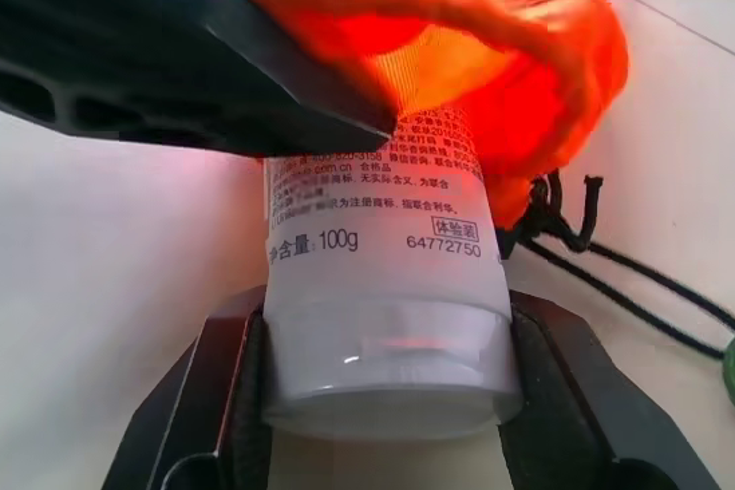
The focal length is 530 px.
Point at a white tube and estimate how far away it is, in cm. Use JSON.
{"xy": [376, 293], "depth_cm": 7.4}
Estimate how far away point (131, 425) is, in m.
0.064
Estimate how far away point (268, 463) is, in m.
0.082
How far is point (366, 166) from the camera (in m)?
0.083
